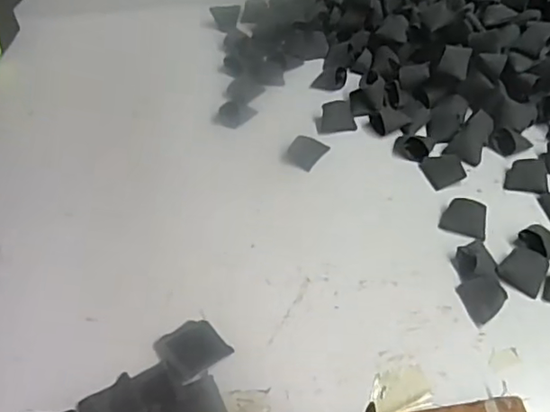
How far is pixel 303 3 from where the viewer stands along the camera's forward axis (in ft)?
2.796

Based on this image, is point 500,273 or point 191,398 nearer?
point 191,398

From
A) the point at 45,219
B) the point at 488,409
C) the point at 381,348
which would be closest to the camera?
the point at 488,409

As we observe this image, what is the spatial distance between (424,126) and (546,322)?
27.4 cm

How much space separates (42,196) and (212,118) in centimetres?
21.4

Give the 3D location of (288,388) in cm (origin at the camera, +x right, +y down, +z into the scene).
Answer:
(1.1, 15.0, 47.6)

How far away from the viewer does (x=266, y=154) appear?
658 mm

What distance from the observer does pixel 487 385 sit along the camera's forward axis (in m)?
0.467

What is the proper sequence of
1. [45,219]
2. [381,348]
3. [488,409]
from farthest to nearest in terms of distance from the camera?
[45,219] → [381,348] → [488,409]

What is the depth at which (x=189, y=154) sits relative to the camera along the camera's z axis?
2.179 feet

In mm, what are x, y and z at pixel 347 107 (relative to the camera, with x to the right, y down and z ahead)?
(89, -122, 700)

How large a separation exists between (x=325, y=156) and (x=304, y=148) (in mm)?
25

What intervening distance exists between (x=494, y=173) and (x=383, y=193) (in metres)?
0.128

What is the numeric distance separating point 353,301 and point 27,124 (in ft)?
1.535

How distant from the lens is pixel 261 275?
0.552m

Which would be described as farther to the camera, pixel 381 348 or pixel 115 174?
pixel 115 174

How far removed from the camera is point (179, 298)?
0.537 meters

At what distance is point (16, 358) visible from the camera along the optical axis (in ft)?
1.655

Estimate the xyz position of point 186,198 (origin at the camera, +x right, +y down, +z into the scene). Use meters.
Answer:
(-0.094, -0.008, 0.619)

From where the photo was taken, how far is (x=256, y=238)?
58.2cm

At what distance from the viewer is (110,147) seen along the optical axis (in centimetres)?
68.3

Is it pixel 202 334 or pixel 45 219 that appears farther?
pixel 45 219

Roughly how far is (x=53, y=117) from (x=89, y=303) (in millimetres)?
298
